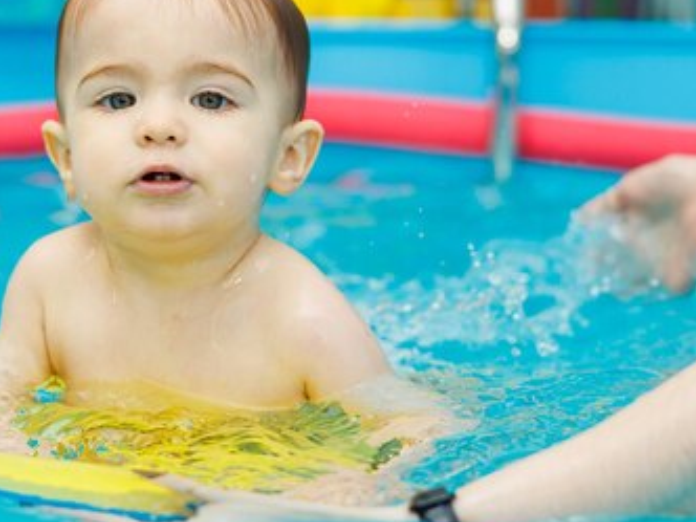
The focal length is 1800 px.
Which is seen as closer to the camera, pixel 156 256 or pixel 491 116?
pixel 156 256

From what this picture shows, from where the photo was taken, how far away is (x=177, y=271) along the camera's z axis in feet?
7.09

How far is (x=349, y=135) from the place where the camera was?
4.73 metres

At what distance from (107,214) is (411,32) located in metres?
3.00

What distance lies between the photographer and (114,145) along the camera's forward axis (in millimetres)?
1954

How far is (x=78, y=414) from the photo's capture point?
6.76 feet

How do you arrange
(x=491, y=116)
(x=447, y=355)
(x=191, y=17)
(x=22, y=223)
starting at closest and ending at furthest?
(x=191, y=17) < (x=447, y=355) < (x=22, y=223) < (x=491, y=116)

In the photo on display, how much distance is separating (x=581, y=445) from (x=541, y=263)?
5.32 ft

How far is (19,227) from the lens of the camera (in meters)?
3.54

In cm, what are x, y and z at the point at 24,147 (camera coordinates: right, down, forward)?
(-83, -29, 459)

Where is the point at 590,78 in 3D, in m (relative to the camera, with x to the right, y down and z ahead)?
(0.62, -0.47, 4.67)

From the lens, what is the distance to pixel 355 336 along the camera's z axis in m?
2.11

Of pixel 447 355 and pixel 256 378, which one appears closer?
pixel 256 378

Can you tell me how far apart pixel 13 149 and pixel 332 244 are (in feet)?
4.96

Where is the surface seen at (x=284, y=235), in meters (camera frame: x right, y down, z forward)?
(-0.12, -0.05, 3.42)

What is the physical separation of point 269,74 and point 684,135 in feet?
7.08

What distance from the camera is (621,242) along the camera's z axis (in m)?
2.73

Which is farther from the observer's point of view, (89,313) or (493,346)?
(493,346)

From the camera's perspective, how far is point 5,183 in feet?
13.7

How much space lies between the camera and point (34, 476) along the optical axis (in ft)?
5.00

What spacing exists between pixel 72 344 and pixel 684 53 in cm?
266

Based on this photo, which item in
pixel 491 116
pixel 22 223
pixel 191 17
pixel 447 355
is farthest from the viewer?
pixel 491 116

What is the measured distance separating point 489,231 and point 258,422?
1497 mm
